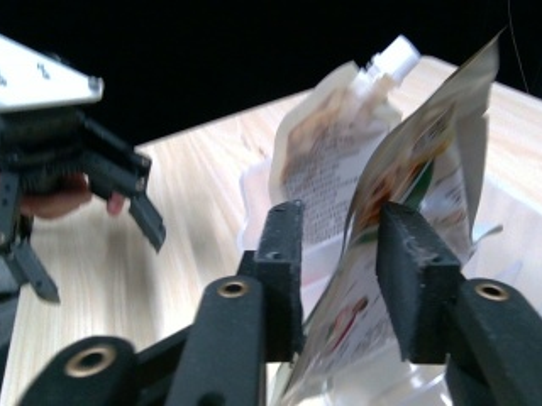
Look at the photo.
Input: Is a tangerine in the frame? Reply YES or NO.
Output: NO
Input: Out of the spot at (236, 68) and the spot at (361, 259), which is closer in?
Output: spot at (361, 259)
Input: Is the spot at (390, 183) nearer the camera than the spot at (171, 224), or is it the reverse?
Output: spot at (390, 183)
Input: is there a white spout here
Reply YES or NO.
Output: YES
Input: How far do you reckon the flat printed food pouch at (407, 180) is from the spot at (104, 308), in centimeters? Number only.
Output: 29.0
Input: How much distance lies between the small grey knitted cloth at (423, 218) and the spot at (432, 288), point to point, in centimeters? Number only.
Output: not visible
